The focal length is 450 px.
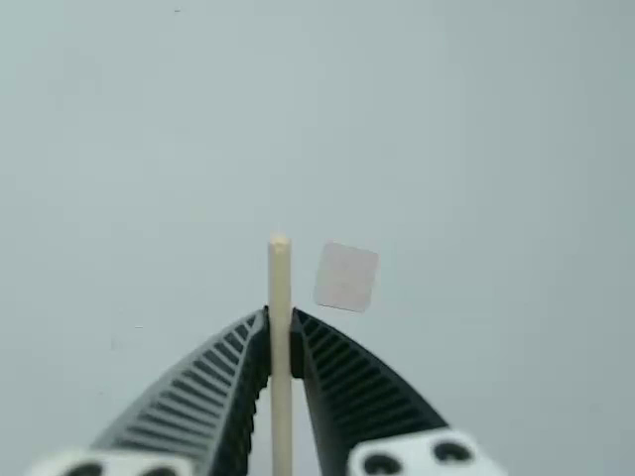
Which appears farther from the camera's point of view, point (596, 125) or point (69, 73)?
point (596, 125)

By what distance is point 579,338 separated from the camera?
19.29 inches

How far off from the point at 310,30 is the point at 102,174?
0.714 feet

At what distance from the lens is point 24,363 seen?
362 mm

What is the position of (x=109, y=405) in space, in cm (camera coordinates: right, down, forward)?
(-17.6, 13.6, 38.2)

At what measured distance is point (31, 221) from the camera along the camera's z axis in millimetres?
360

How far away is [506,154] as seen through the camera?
44.9 cm

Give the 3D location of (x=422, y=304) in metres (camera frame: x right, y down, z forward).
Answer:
(0.105, 0.060, 0.447)

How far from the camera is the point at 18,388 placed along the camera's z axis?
1.186ft

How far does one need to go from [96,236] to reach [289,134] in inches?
7.29

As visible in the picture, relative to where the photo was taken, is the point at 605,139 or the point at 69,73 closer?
the point at 69,73

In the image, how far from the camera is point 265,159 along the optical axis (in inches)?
15.79

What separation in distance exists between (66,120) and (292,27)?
0.204 meters

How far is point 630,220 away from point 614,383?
0.184 metres

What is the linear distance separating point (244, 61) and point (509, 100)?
10.18 inches

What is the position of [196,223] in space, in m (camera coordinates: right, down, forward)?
(-0.105, -0.018, 0.391)

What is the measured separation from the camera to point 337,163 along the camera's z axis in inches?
16.37

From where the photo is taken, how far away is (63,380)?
1.217 feet

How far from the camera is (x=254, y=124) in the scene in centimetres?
39.6

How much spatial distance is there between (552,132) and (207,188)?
1.135 feet
